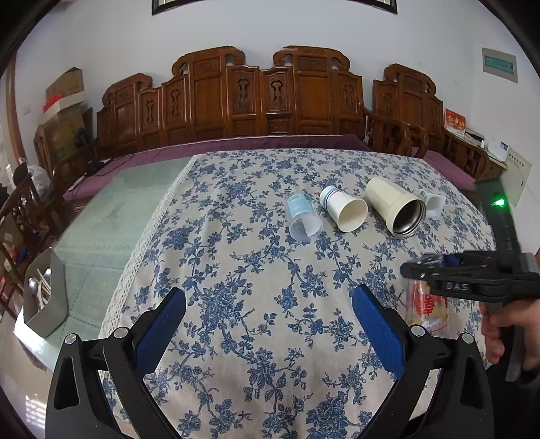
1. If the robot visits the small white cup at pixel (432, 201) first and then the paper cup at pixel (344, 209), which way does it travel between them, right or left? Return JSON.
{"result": "left"}
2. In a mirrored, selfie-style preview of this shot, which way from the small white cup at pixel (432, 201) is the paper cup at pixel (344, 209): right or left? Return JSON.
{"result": "right"}
